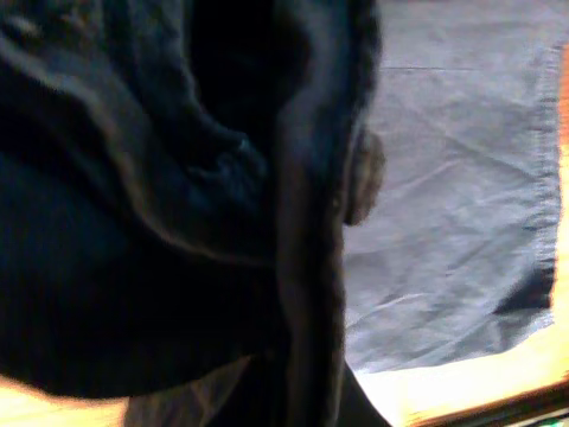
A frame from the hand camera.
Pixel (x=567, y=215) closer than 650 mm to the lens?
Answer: Yes
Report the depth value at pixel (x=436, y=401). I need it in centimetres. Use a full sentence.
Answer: In camera coordinates, pixel (x=436, y=401) has a depth of 34 cm.
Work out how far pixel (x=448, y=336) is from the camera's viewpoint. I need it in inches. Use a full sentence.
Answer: The estimated depth of pixel (x=448, y=336) from the camera is 12 in.
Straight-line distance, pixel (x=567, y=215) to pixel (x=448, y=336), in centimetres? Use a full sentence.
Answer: The Euclidean distance from pixel (x=567, y=215) to pixel (x=448, y=336) measures 13 cm.
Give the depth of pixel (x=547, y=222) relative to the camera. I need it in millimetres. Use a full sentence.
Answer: Measured from the camera, pixel (x=547, y=222) is 292 mm away.
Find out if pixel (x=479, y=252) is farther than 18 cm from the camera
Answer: Yes
